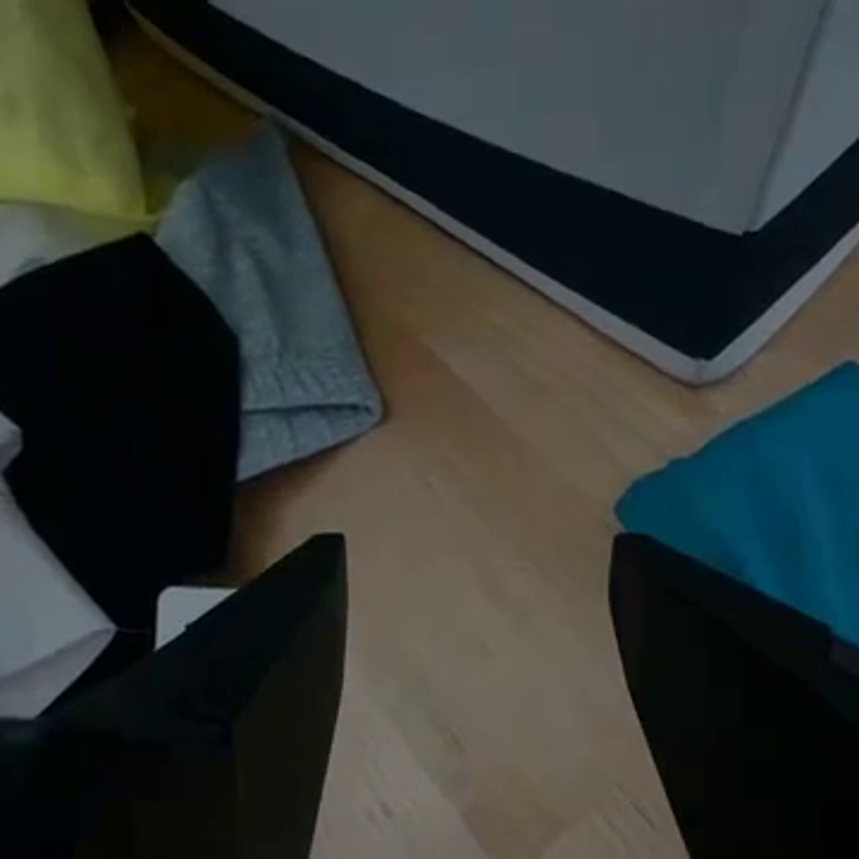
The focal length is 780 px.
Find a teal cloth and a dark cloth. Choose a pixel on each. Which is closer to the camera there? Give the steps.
Teal cloth: pixel (819, 504), depth ≈ 20.1 cm
Dark cloth: pixel (99, 349), depth ≈ 25.0 cm
Compare the depths: 20.1 < 25.0
Closer: teal cloth
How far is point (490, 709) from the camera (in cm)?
21.7
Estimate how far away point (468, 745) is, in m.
0.21
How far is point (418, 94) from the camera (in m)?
0.22
